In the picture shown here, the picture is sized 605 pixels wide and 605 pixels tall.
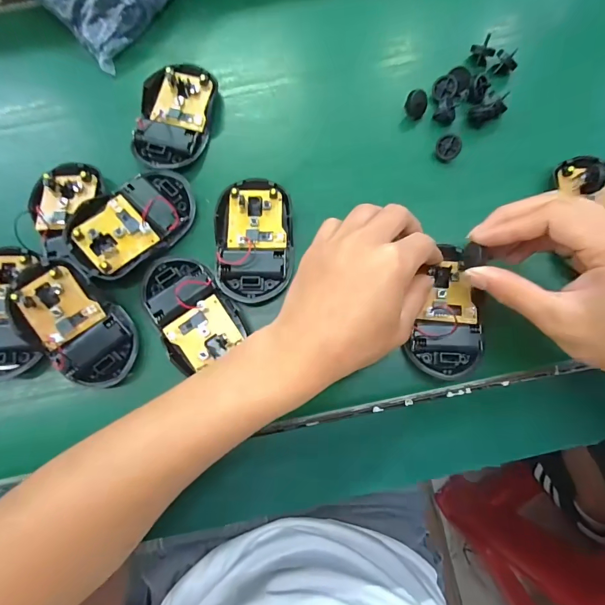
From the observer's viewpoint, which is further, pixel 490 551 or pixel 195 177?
pixel 490 551

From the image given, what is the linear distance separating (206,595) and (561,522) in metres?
0.706

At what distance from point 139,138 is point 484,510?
3.461 feet

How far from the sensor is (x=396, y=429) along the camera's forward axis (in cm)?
26.6

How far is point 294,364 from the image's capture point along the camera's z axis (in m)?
0.203

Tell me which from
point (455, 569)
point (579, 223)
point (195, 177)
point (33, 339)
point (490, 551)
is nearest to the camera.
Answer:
point (579, 223)

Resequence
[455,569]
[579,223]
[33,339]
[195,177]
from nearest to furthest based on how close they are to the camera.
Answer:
[579,223] < [33,339] < [195,177] < [455,569]

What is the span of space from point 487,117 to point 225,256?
0.798 feet

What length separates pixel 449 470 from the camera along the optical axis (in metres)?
0.256

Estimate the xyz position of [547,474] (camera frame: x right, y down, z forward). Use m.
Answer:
(0.492, 0.345, 0.750)

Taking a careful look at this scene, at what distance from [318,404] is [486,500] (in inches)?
34.92

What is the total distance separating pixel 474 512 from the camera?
0.922m

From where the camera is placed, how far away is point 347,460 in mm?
258

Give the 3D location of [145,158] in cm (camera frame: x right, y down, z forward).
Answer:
(-12.6, -11.6, 30.0)

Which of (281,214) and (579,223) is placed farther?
(281,214)

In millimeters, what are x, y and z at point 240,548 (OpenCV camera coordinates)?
(-61, 242, 368)

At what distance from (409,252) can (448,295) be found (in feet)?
0.253

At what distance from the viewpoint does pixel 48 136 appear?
1.042ft

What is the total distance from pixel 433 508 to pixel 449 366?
868mm

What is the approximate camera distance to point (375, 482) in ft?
0.841

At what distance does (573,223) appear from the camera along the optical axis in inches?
7.80

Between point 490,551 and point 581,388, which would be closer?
point 581,388

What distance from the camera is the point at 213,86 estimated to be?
316 mm
